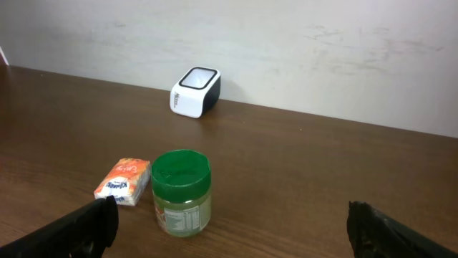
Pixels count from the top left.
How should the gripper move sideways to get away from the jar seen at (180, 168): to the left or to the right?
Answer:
right
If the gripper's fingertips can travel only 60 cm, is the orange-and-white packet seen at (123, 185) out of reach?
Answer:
no
